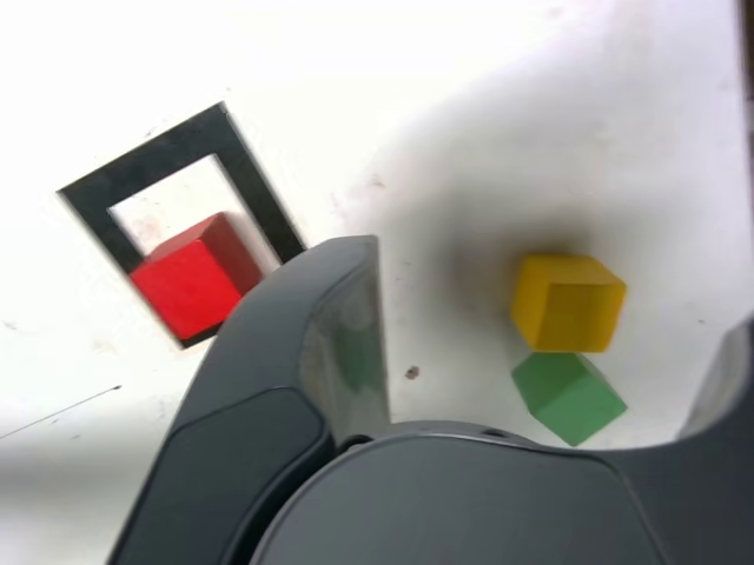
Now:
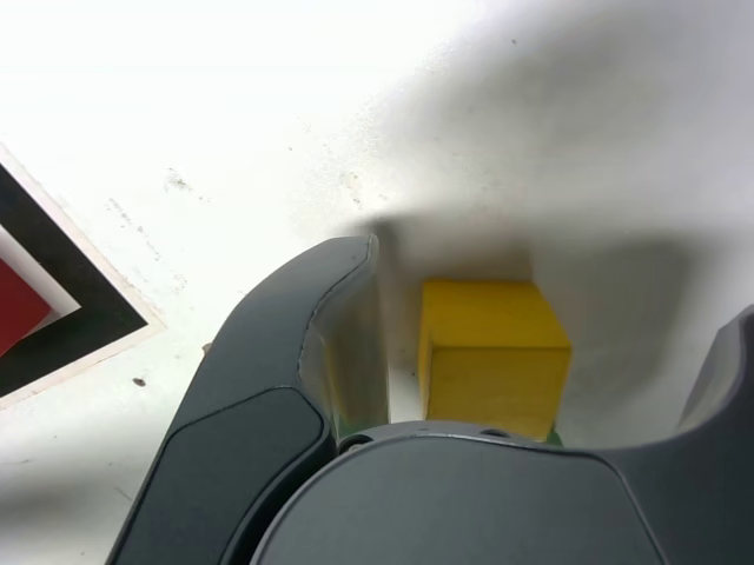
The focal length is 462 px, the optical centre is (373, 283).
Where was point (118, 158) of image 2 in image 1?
[341, 167]
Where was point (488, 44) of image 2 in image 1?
[579, 109]
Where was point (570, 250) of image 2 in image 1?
[615, 235]
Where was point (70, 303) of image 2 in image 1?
[276, 267]
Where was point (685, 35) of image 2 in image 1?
[685, 110]
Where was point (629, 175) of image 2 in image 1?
[652, 189]
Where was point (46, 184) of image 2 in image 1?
[287, 182]
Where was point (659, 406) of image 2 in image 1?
[663, 348]
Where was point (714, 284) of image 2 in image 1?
[699, 260]
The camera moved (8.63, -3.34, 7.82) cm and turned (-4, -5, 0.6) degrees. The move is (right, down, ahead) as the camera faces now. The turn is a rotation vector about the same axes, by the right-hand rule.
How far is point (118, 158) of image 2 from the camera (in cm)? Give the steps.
Match in image 1: (341, 167)
Lens distortion: small
Without the rotation = (341, 167) rotated by (4, 5, -0.6) degrees = (380, 132)
Disparity in x = 380 - 118 = 262 px
Pixels from centre = 380 - 373 = 7 px
Depth = (focal length * move right - pixels from centre * move ahead) / disparity = (462 * 8.63 - 7 * 7.82) / 262 = (3987.06 - 54.74) / 262 = 3932.32 / 262 = 15.0 cm
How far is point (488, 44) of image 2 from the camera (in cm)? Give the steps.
Match in image 1: (579, 109)
Lens distortion: small
Without the rotation = (579, 109) rotated by (4, 5, -0.6) degrees = (635, 60)
Disparity in x = 635 - 488 = 147 px
Pixels from centre = 635 - 373 = 262 px
Depth = (focal length * move right - pixels from centre * move ahead) / disparity = (462 * 8.63 - 262 * 7.82) / 147 = (3987.06 - 2048.84) / 147 = 1938.22 / 147 = 13.2 cm
